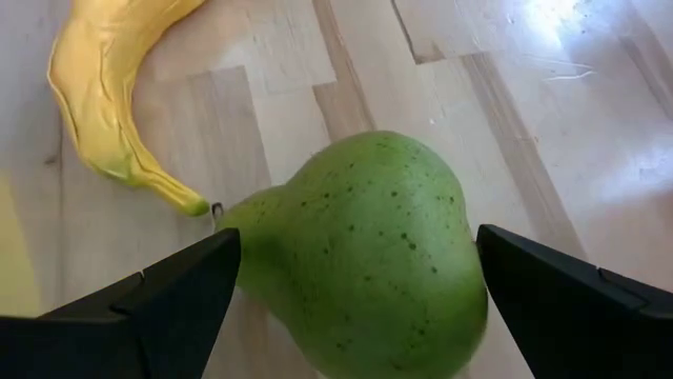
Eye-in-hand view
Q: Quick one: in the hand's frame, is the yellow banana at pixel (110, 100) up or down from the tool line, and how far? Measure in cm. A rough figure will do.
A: up 4 centimeters
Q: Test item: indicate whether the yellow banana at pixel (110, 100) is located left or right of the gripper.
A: left
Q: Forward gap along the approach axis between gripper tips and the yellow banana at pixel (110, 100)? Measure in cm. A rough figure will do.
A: roughly 4 centimeters
